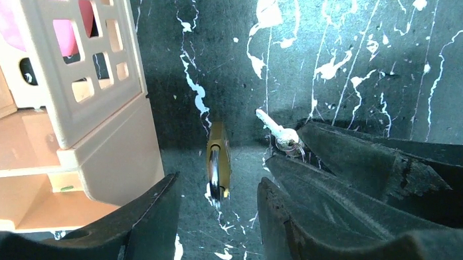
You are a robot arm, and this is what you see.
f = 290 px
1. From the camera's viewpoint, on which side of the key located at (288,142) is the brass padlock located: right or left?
Left
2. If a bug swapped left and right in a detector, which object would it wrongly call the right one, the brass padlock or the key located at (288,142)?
The brass padlock
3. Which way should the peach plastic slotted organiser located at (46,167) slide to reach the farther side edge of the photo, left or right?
Right
